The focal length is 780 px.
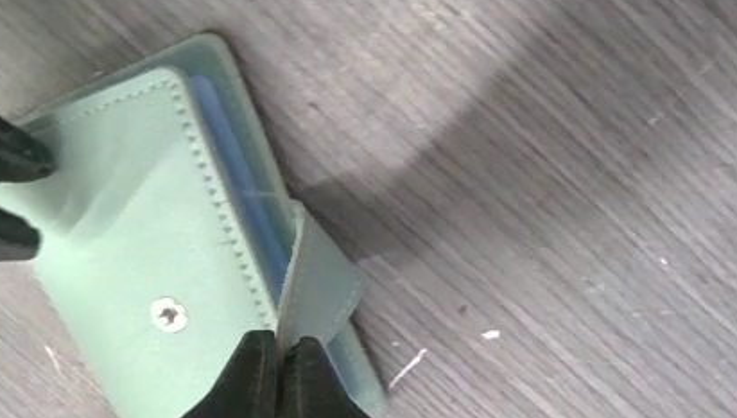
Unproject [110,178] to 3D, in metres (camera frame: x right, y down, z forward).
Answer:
(-0.058, -0.007, 0.169)

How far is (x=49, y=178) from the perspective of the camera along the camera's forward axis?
6.88 inches

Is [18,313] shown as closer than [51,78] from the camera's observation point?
No

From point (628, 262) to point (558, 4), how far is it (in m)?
0.06

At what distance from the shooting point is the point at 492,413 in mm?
195

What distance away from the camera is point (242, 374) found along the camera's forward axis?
0.12 metres

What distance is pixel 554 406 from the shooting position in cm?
18.9

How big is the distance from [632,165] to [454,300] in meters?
0.05

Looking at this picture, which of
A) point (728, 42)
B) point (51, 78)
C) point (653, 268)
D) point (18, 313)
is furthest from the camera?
point (18, 313)

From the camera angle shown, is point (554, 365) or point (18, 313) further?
point (18, 313)

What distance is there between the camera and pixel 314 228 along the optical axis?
0.18 metres

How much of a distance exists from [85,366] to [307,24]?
0.433 ft

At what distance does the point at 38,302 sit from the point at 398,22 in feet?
0.46

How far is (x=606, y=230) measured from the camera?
16.7 centimetres

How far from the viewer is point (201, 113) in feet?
0.54

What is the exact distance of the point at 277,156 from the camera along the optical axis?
0.592 feet

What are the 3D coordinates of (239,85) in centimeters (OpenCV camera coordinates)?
(-2.9, -2.7, 17.3)

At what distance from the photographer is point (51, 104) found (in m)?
0.19

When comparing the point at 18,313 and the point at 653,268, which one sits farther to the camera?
the point at 18,313

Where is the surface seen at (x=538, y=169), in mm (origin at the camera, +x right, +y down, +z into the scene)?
(35, -8, 166)

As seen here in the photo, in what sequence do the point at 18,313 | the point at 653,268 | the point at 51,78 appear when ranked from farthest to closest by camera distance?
1. the point at 18,313
2. the point at 51,78
3. the point at 653,268

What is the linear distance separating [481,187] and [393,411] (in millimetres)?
69

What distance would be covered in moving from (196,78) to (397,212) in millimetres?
54
